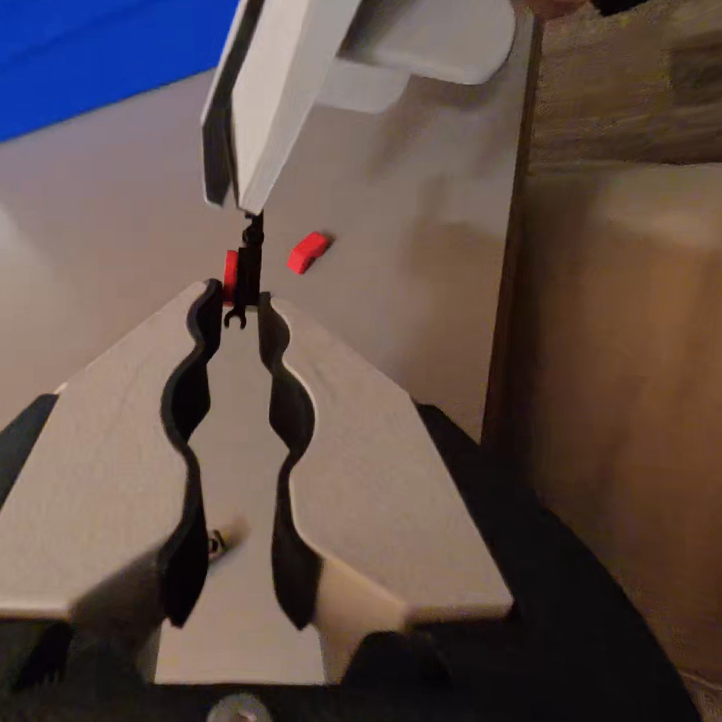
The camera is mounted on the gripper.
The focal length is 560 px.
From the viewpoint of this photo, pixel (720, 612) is 19.0 cm away.
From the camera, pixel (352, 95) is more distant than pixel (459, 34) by 4.6 cm.
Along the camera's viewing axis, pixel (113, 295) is 25.5 cm out.
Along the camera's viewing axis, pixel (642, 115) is 107.1 cm out.
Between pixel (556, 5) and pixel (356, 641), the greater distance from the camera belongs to pixel (556, 5).
